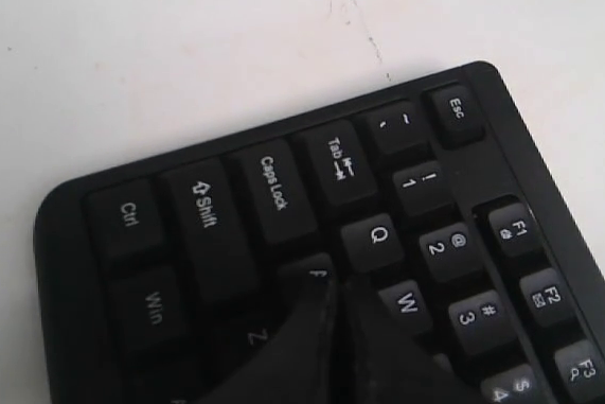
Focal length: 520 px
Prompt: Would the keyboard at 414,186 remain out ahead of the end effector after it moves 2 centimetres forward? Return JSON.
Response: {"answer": true}

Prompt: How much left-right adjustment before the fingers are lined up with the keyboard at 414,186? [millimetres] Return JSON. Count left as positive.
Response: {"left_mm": -22}

